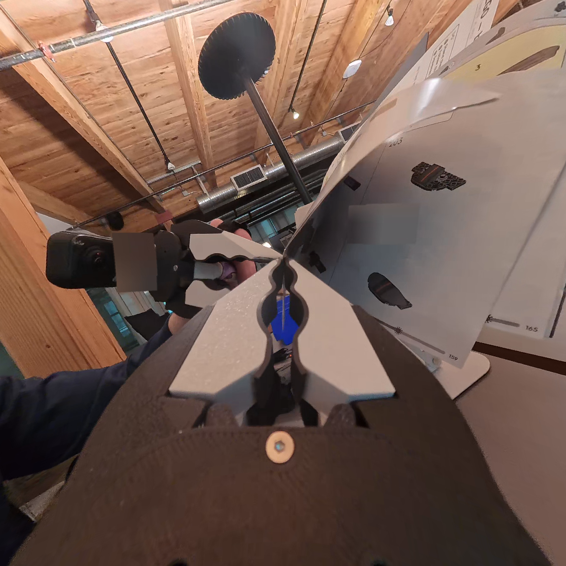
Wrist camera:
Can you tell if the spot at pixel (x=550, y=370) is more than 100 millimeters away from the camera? Yes.
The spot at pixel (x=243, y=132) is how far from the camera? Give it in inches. ~180.2 inches.
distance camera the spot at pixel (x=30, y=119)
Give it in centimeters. ~244.5 centimeters.
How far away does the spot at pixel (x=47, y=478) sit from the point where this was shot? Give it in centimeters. ~194.6 centimeters.
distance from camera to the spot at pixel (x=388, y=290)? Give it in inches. ~7.9 inches.
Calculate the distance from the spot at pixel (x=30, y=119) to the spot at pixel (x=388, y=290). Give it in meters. ~3.886 meters.
